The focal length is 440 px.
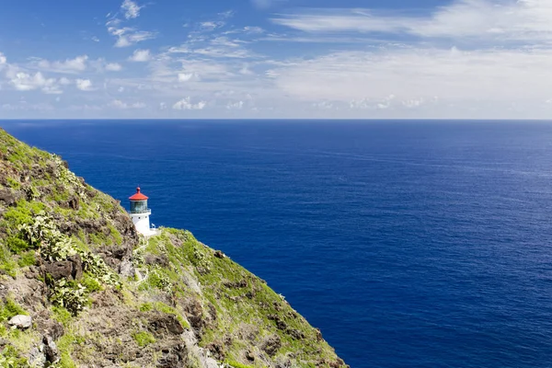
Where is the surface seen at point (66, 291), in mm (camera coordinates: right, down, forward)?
(-13416, 6870, 27953)

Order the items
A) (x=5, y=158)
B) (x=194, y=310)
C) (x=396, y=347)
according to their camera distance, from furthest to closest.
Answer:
(x=396, y=347) → (x=194, y=310) → (x=5, y=158)

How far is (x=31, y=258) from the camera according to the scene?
2802 cm

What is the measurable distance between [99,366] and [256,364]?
26.9 metres

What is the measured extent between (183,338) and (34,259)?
12.9m

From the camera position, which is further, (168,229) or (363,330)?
(363,330)

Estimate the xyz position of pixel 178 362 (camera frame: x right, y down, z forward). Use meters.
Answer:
(-6.87, 12.66, 30.86)

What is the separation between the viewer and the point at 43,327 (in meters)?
24.8

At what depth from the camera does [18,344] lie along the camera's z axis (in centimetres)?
2281

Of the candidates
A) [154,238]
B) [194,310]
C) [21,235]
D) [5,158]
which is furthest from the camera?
[154,238]

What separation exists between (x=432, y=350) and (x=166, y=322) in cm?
5519

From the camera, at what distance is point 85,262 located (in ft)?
103

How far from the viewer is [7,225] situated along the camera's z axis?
29000 mm

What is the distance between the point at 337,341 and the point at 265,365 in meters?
27.4

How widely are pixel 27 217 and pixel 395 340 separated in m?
63.7

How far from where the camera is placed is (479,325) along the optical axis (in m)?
78.1

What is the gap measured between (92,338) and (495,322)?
73.8 m

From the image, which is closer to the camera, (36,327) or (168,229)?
(36,327)

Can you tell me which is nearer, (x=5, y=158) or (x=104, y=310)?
(x=104, y=310)

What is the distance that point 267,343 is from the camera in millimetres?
55906

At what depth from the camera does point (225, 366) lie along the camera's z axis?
134 feet

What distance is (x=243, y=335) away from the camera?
54.3 metres

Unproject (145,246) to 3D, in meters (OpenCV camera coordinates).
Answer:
(-16.22, 7.74, 54.34)
